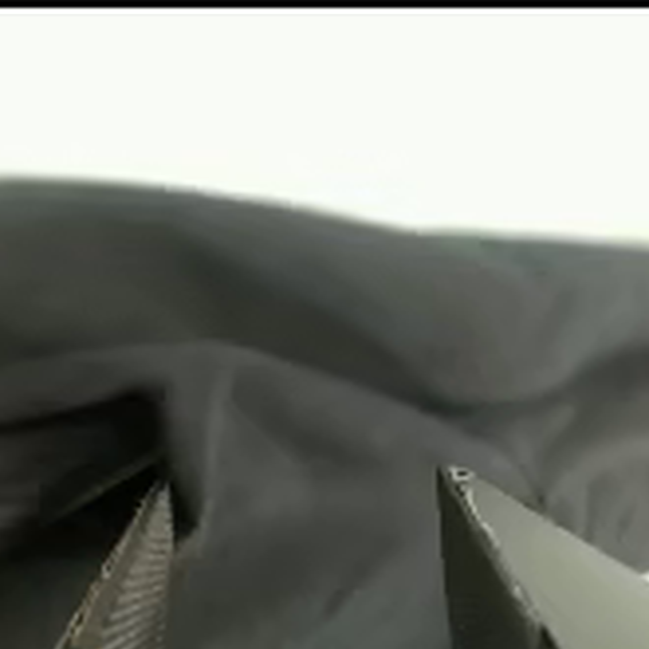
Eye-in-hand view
Find the depth of point (273, 60).
=> 21.4 centimetres
Which is at a greater distance from the camera, point (367, 206) or point (588, 135)?
=> Point (588, 135)
Work out how far point (576, 171) is from point (647, 76).
=> 4.3 centimetres
Which has the lower depth value, point (363, 155) or point (647, 76)?
=> Point (363, 155)
How far does point (576, 171) lie from the point of view of this shot?
=> 30.8 centimetres
Find out if point (265, 53) is farther than 34 centimetres from the camera
=> No
What distance is there between point (273, 60) and point (367, 206)?
=> 5.1 centimetres
